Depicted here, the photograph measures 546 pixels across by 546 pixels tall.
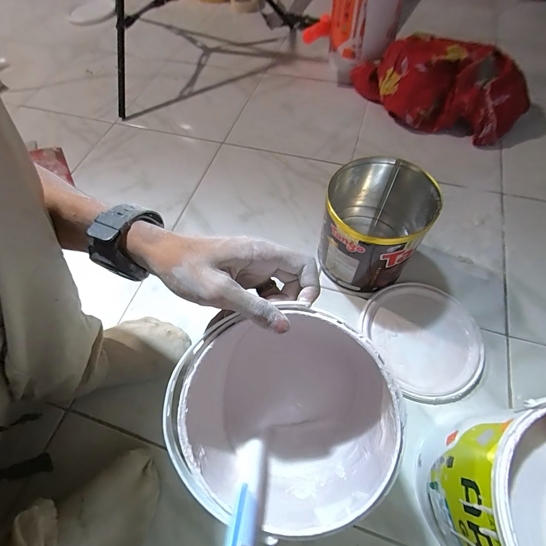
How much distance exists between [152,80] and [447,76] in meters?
0.77

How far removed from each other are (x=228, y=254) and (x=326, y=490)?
0.23m

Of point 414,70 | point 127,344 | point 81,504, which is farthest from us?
point 414,70

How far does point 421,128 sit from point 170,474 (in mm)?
827

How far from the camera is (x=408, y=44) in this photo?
67.8cm

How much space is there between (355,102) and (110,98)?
0.64 meters

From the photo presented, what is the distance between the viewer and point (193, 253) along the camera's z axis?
230 millimetres

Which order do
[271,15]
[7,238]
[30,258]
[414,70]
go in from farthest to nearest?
1. [271,15]
2. [414,70]
3. [30,258]
4. [7,238]

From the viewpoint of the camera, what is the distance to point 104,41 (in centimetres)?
110.2

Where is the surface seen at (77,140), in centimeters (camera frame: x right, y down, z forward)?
(-49.1, -33.4, 75.5)

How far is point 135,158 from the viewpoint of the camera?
2.273ft

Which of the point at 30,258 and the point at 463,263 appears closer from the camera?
the point at 30,258

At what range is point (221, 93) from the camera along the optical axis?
82.0cm

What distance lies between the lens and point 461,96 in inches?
25.36

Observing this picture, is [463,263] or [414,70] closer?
[463,263]

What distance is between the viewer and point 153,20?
106.1 centimetres

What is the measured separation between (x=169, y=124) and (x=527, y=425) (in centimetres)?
85.5

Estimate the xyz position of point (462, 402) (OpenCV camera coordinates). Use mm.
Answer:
(266, 182, 420)

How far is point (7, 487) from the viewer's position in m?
0.36

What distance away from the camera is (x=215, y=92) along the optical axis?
0.82 meters

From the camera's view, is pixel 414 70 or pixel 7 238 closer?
pixel 7 238

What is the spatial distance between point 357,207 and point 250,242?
1.209 ft

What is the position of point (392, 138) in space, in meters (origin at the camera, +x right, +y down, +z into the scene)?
(0.271, -0.305, 0.682)
